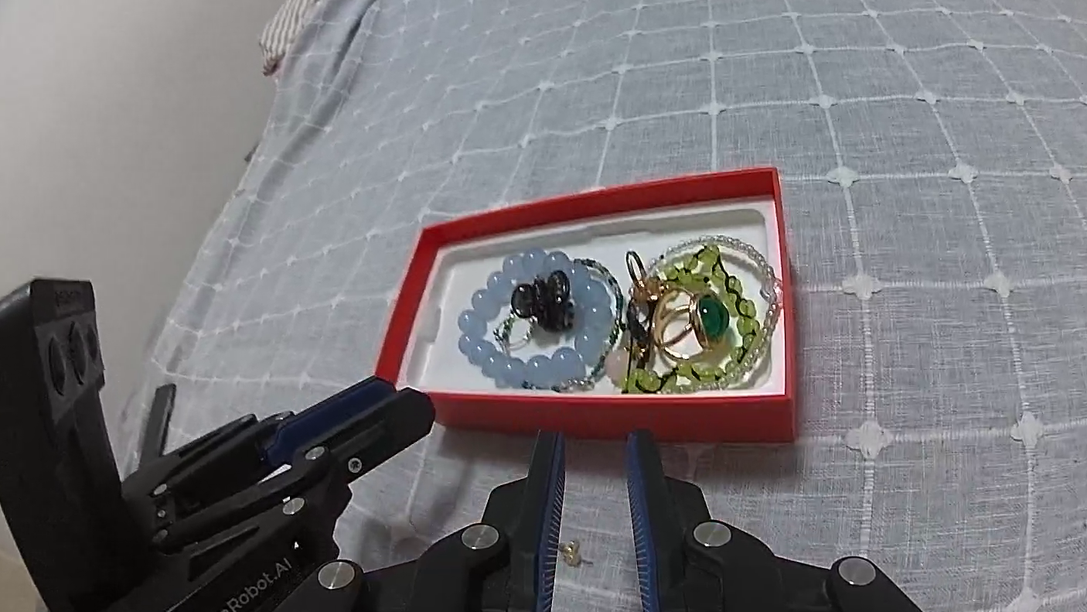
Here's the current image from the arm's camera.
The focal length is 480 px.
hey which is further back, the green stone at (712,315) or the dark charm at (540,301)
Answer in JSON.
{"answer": "dark charm"}
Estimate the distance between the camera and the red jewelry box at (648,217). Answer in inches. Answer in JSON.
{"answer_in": 7.9}
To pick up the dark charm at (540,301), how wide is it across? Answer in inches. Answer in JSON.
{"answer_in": 0.9}
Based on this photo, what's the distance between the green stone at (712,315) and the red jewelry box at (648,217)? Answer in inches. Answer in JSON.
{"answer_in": 2.3}
